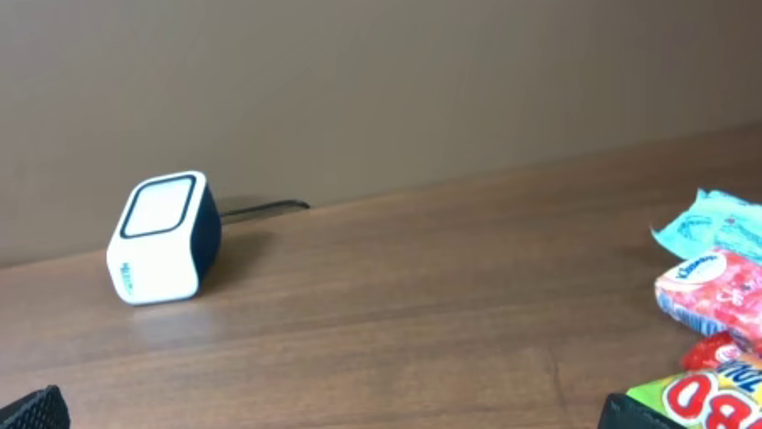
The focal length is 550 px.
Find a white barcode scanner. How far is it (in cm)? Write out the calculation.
Pixel: (165, 241)
Edges: (108, 249), (221, 228)
Size in pixels = sqrt((221 - 108)^2 + (249 - 228)^2) = 115 px
Physical size: about 11.5 cm
Distance from the camera = focal length * physical size / size in pixels = 550 * 11.5 / 115 = 55.0 cm
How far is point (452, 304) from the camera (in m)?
0.422
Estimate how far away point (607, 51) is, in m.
0.551
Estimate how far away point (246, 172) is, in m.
0.638
